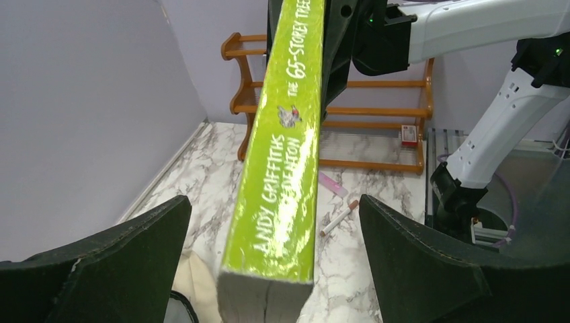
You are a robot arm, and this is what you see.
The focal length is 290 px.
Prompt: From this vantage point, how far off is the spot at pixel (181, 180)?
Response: 84.1 centimeters

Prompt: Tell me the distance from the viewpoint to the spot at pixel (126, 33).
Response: 72.8 centimeters

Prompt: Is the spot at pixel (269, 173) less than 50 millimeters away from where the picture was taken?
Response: Nope

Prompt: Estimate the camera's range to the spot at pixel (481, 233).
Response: 58.6 centimeters

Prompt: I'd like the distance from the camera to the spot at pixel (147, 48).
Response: 79.5 centimeters

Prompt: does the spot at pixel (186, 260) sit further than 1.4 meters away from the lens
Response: Nope

